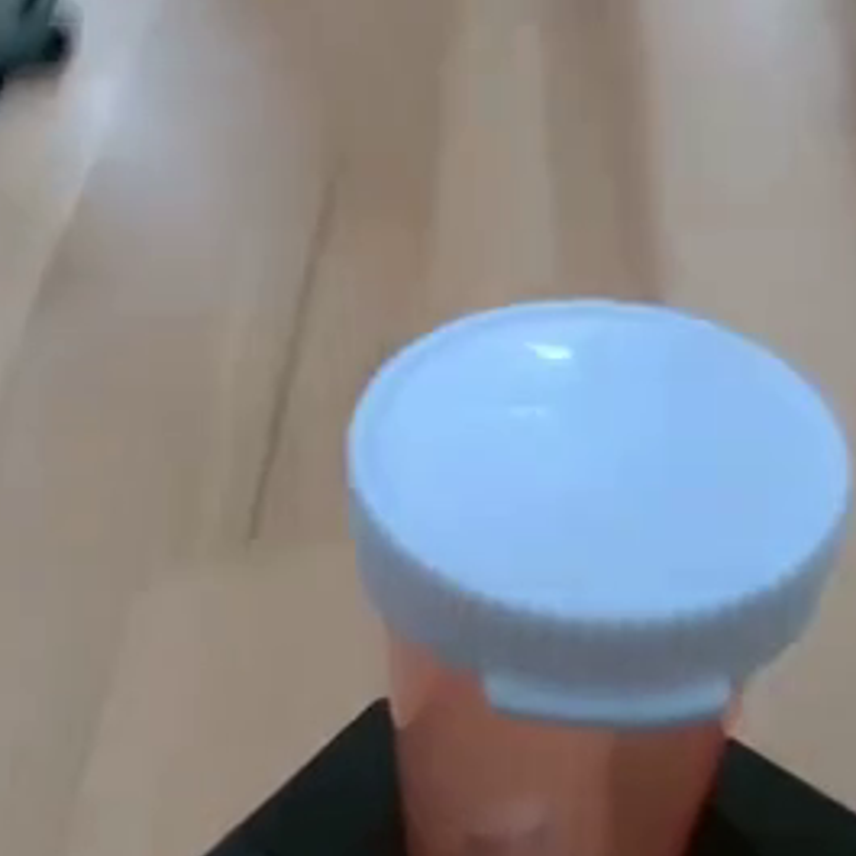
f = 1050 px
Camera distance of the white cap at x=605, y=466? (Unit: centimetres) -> Around 5.6 cm
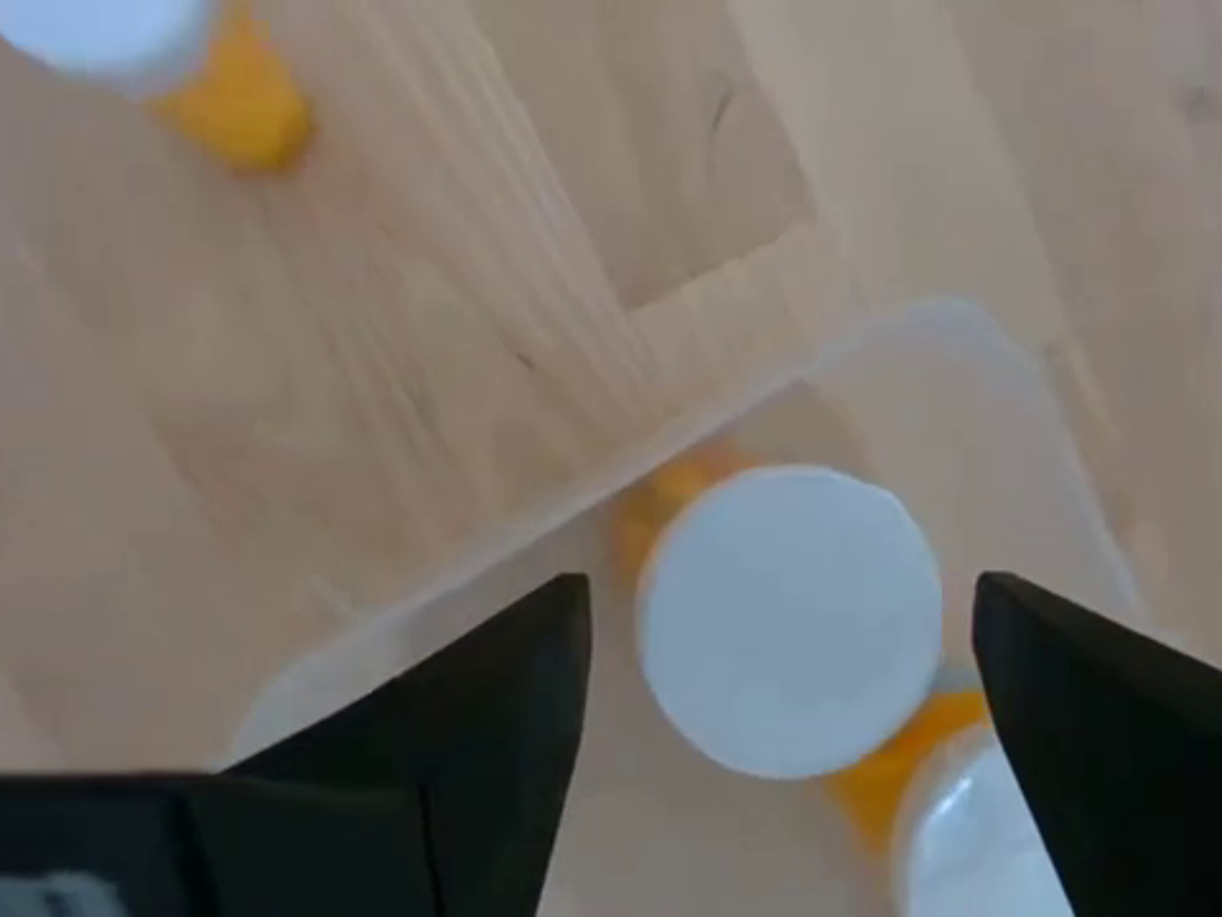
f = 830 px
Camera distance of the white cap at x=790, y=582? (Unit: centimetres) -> Around 11.6 cm
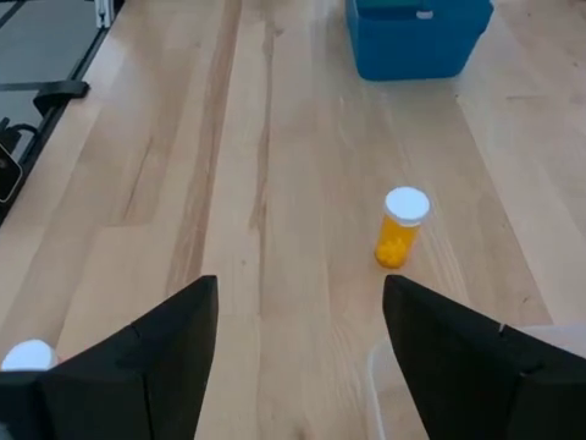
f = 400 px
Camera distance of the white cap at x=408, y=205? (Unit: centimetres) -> Around 24.0 cm
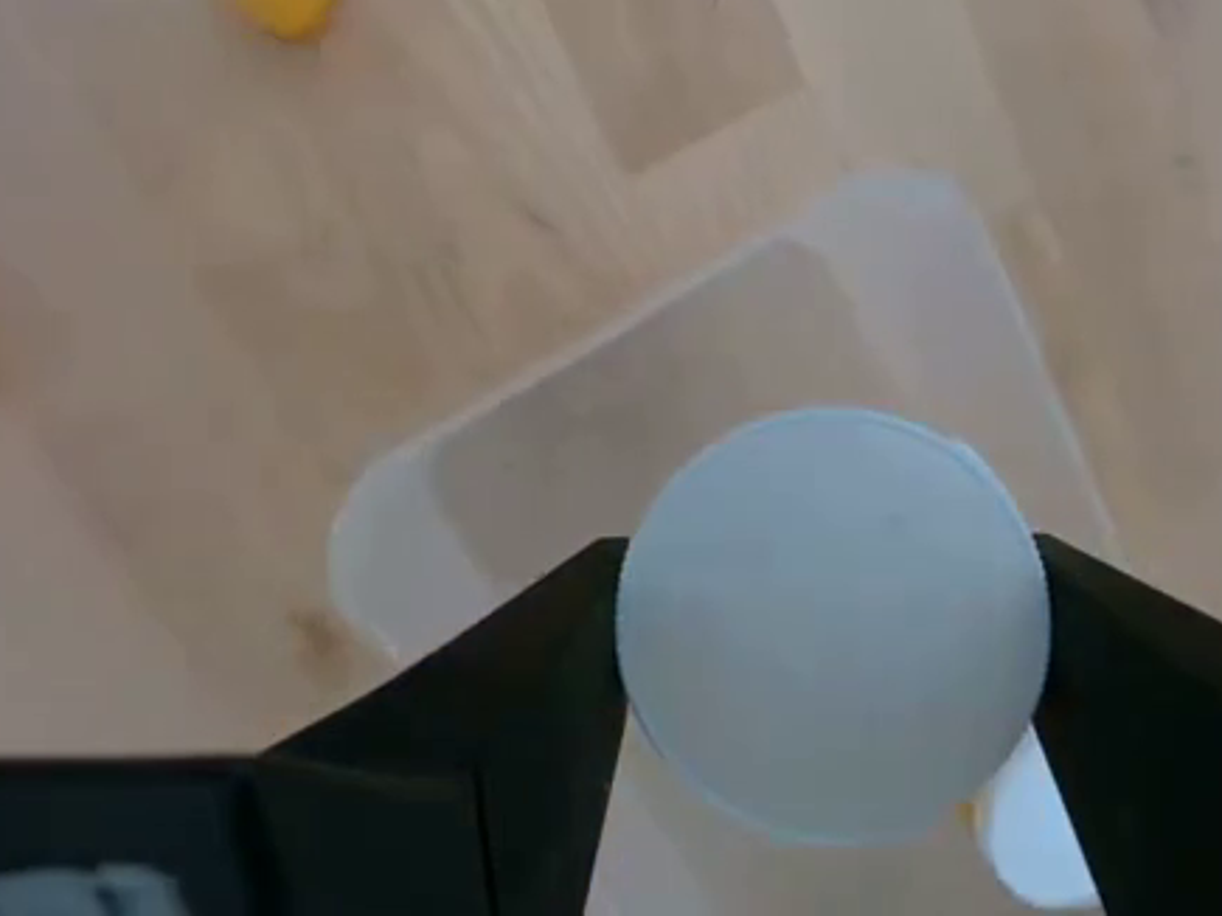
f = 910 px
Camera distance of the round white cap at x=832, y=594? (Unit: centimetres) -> Around 9.0 cm
